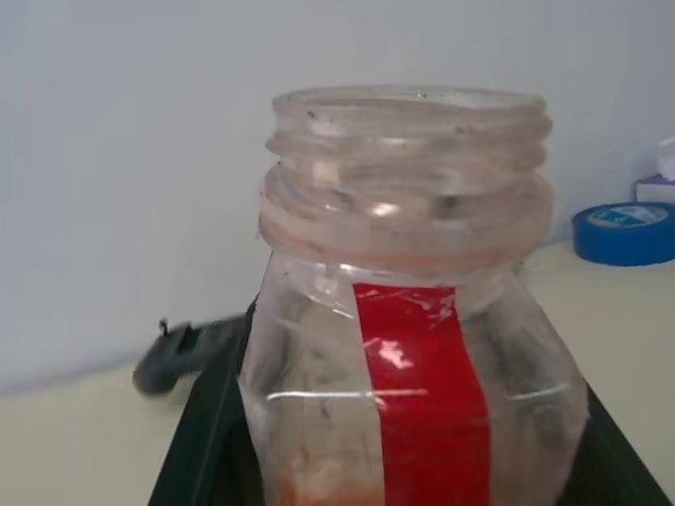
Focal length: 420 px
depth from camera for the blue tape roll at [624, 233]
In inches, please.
19.7
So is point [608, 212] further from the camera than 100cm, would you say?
Nope
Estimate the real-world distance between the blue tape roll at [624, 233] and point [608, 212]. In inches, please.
2.8
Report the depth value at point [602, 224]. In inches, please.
20.8
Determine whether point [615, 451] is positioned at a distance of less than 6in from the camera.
Yep
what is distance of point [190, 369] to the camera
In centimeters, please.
40.9
